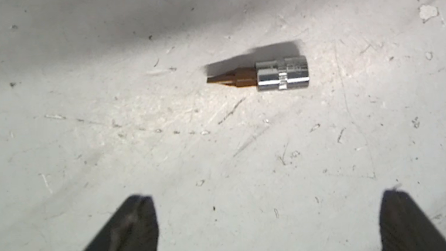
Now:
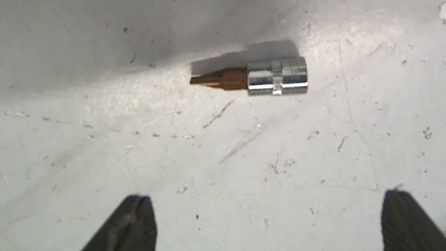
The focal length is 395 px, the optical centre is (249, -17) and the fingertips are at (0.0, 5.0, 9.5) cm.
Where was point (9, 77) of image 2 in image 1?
[49, 83]
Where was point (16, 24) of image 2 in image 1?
[57, 36]
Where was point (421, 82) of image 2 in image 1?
[407, 76]
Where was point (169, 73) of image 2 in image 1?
[187, 75]
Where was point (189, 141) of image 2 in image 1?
[206, 137]
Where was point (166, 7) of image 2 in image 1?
[185, 16]
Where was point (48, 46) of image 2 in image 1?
[83, 54]
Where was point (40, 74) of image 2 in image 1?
[76, 79]
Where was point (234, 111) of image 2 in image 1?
[245, 107]
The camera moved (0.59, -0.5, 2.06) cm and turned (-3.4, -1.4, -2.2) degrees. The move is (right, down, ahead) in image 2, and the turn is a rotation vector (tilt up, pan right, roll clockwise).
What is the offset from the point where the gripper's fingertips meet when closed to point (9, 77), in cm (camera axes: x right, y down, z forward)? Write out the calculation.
In image 1: (49, 83)
Lens distortion: small
Corrected for the turn = (49, 83) rotated by (3.4, 1.4, 2.2) degrees = (60, 50)
Shift in x = 60 − 9 = 51 px
Pixels from centre = 60 − 249 = -189 px
Depth = (focal length × move right − pixels from centre × move ahead) ÷ shift = (395 × 0.59 − (-189) × 2.06) ÷ 51 = (233.05 − (-389.34)) ÷ 51 = 622.39 ÷ 51 = 12.2 cm
Right of the camera ≈ -7.4 cm
Down from the camera ≈ 2.7 cm
From the fingertips = (right, down, depth) − fingertips = (-7.4, 2.7, 12.2) − (0.0, 5.0, 9.5) = (-7.4, -2.3, 2.7) cm
Between the fingers? no
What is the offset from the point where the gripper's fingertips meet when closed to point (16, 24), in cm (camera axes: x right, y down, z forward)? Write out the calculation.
In image 1: (57, 36)
Lens distortion: small
Corrected for the turn = (57, 36) rotated by (3.4, 1.4, 2.2) degrees = (68, 5)
Shift in x = 68 − 16 = 52 px
Pixels from centre = 68 − 249 = -181 px
Depth = (focal length × move right − pixels from centre × move ahead) ÷ shift = (395 × 0.59 − (-181) × 2.06) ÷ 52 = (233.05 − (-372.86)) ÷ 52 = 605.91 ÷ 52 = 11.7 cm
Right of the camera = (x − centre x) × depth ÷ focal length = (16 − 249) × 11.7 ÷ 395 = -6.9 cm
Down from the camera = (y − centre y) × depth ÷ focal length = (24 − (-17)) × 11.7 ÷ 395 = 1.2 cm
From the fingertips = (right, down, depth) − fingertips = (-6.9, 1.2, 11.7) − (0.0, 5.0, 9.5) = (-6.9, -3.8, 2.2) cm
Between the fingers? no
